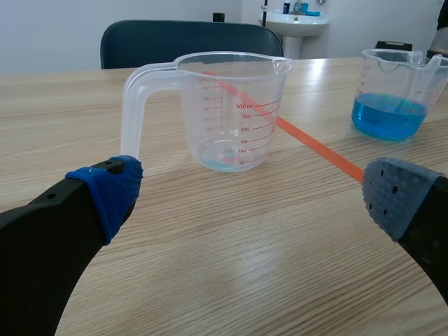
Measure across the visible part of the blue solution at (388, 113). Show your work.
Actual size ~ 4.8 cm
Endpoints: (383, 138), (393, 96)
Apparent size = sqrt((393 - 383)**2 + (138 - 96)**2) = 43 px
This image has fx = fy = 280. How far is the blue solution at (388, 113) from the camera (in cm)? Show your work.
Depth = focal length * actual size / apparent size = 280 * 4.8 / 43 = 31.3 cm
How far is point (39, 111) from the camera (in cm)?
34.1
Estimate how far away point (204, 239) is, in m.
0.178
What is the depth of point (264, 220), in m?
0.196
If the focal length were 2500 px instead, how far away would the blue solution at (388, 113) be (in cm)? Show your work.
Depth = focal length * actual size / apparent size = 2500 * 4.8 / 43 = 279.1 cm
